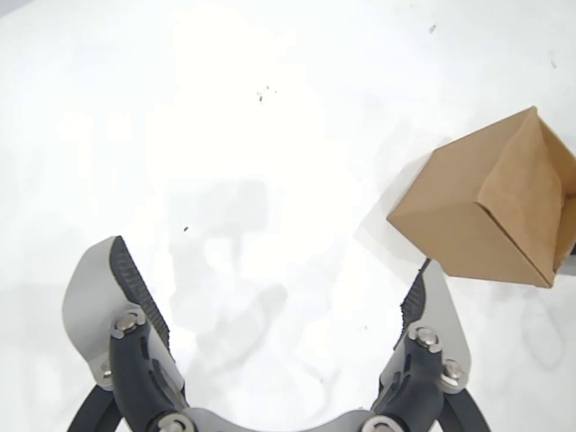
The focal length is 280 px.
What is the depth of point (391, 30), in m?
0.230
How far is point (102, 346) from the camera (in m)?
0.077
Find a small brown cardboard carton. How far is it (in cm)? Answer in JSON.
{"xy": [500, 204], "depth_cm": 15.6}
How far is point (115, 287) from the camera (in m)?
0.080
